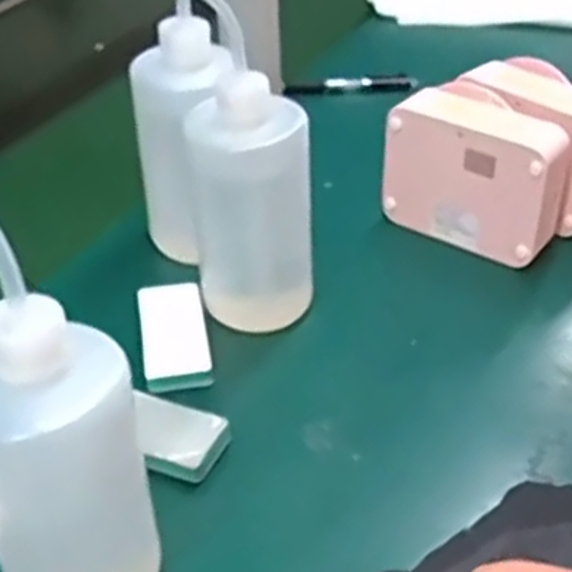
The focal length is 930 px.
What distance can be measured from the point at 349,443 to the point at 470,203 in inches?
8.64

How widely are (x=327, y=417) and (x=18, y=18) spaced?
1.154m

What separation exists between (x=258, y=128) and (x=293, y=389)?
0.531ft

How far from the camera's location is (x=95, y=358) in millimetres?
403

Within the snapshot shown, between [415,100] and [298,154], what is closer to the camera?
[298,154]

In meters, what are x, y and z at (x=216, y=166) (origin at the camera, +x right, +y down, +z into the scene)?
(-0.041, -0.071, 0.564)

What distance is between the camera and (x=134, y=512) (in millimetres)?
423

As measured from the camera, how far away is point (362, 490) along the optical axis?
521 millimetres

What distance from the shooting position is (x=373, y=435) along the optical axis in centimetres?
55.3

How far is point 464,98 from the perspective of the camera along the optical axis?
67.9 cm

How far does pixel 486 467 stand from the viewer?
52.9 centimetres

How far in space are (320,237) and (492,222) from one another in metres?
0.130

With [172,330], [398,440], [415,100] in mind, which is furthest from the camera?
[415,100]

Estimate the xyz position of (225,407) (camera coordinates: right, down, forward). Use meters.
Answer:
(-0.037, 0.075, 0.570)

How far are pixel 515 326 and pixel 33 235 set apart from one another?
0.388m

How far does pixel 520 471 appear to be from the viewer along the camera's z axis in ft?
1.717

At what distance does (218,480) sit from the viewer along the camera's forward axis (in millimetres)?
530

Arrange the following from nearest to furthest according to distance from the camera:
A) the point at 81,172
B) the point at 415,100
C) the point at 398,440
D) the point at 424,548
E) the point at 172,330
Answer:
the point at 424,548 < the point at 398,440 < the point at 172,330 < the point at 415,100 < the point at 81,172

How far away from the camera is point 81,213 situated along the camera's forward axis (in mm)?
762

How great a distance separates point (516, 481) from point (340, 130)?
1.358ft

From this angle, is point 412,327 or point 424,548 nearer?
point 424,548

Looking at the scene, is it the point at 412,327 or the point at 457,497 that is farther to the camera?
the point at 412,327

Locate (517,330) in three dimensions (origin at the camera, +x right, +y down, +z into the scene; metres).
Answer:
(0.157, 0.030, 0.619)
